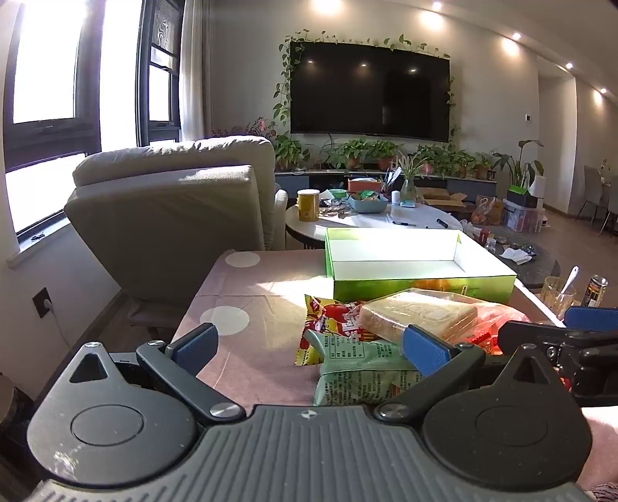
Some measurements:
The surface at (307,273) sits 0.510 metres from the camera.
From where the picture was taken, the surface at (422,181) is about 2.523 metres away.
Of the two, the surface at (444,125) and the surface at (328,295), the one nearest the camera is the surface at (328,295).
The camera depth at the surface at (505,95) is 2.327 metres.
